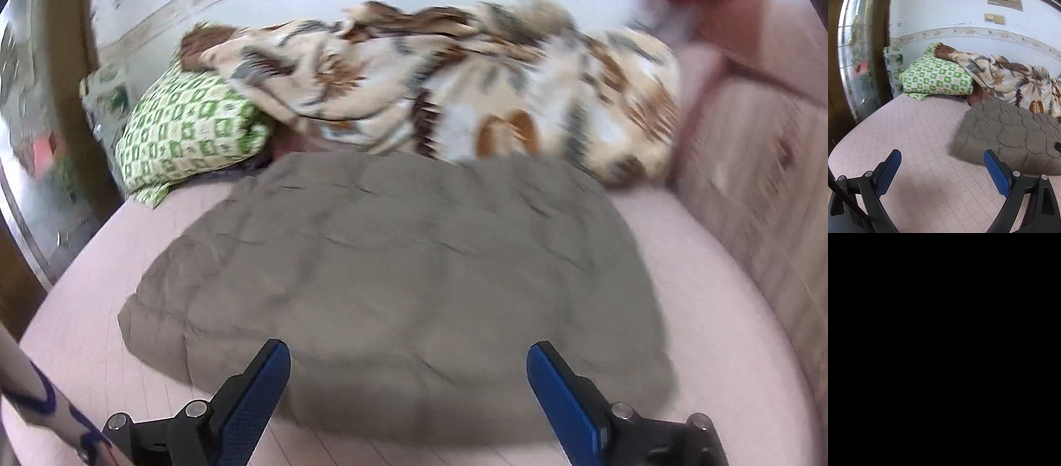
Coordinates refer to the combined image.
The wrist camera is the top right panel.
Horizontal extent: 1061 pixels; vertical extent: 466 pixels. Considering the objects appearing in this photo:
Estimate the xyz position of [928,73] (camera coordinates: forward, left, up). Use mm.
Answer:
(662, 102, 274)

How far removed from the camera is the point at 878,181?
0.204ft

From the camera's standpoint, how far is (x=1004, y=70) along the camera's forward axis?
2.051ft

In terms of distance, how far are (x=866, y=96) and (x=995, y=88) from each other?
3.474 ft

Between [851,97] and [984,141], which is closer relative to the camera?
[984,141]

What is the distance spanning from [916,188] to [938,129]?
27.7 centimetres

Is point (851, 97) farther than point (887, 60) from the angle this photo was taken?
No

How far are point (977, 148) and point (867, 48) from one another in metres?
1.131

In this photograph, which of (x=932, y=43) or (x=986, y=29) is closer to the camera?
(x=986, y=29)

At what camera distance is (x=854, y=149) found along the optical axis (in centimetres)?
33.7

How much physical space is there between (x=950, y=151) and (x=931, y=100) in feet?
1.378

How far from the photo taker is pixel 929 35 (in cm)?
82.7

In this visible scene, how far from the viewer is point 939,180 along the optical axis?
273 millimetres

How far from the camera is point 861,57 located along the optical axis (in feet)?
2.160

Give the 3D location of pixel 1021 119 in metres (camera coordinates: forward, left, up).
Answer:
(0.352, -0.300, -0.010)

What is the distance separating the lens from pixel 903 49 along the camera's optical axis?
96.3 centimetres

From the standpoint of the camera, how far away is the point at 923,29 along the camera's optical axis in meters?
0.806
